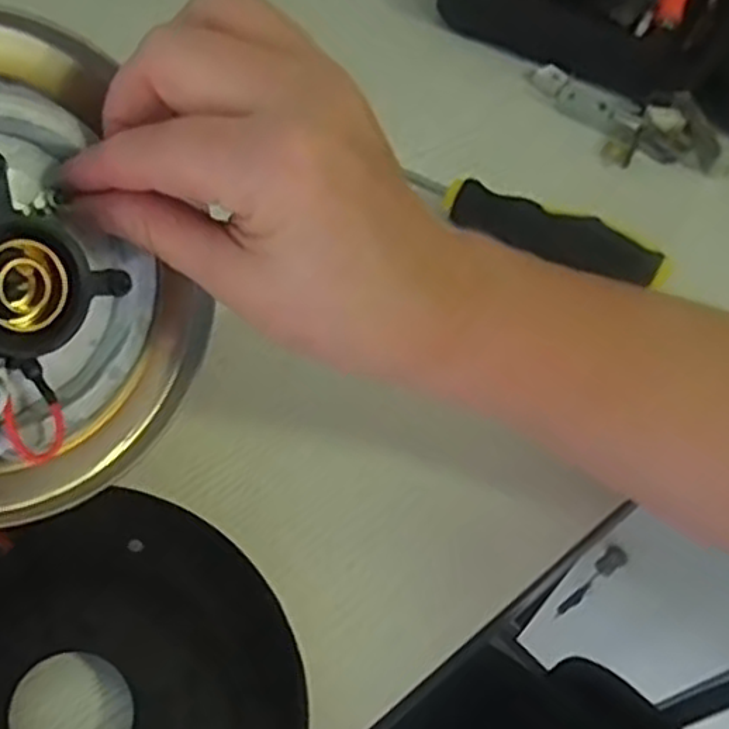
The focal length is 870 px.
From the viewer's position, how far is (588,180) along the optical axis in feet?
1.654

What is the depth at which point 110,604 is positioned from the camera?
28.7cm

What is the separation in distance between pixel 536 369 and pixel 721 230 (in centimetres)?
27.1

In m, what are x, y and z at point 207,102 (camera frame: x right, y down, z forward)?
(-0.042, -0.068, 0.231)

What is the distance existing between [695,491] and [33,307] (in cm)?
22.4

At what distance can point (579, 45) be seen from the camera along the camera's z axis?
53.3 cm

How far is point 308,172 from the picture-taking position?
0.716ft

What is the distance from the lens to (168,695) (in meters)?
0.276

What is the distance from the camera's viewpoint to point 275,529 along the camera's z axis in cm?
32.7

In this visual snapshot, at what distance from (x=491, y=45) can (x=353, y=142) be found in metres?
0.358

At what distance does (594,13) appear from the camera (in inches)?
21.40

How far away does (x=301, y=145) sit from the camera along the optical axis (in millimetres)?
218

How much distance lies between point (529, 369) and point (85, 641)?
0.168 meters

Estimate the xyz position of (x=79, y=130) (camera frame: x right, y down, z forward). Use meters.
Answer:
(-0.085, -0.069, 0.257)

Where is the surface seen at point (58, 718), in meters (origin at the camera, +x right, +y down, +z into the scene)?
(-0.101, 0.116, 0.271)

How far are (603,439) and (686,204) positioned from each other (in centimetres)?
25.6

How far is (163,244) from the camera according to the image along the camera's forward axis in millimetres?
249

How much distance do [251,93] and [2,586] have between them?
17.6 cm
